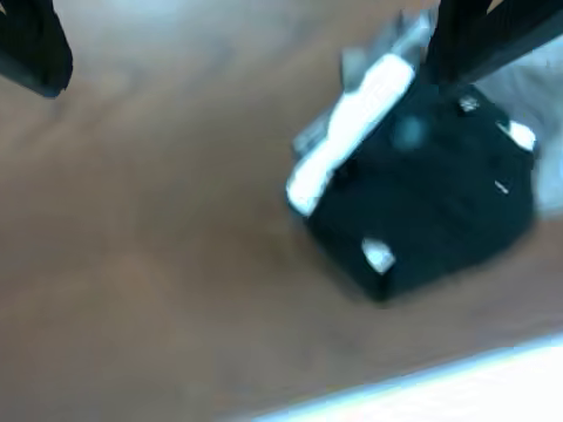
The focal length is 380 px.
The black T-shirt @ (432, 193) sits 0.39 m from the camera.
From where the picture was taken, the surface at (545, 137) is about 0.49 m away.
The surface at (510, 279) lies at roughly 0.63 m from the camera.
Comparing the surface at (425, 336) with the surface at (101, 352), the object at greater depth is the surface at (425, 336).
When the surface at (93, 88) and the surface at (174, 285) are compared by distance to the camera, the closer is the surface at (93, 88).
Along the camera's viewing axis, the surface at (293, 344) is 0.60 m out.
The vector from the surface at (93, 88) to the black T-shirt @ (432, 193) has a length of 0.40 m.
